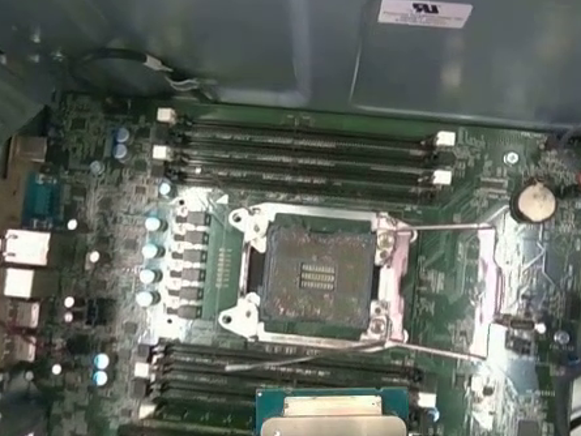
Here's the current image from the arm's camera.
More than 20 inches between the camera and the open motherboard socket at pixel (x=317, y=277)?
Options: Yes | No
No
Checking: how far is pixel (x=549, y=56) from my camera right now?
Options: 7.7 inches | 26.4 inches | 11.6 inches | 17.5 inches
7.7 inches
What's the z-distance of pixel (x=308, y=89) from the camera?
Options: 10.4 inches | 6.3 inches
10.4 inches
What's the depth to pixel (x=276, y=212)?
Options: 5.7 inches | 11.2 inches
11.2 inches
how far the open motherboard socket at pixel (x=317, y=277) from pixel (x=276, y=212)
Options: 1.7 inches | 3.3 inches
1.7 inches
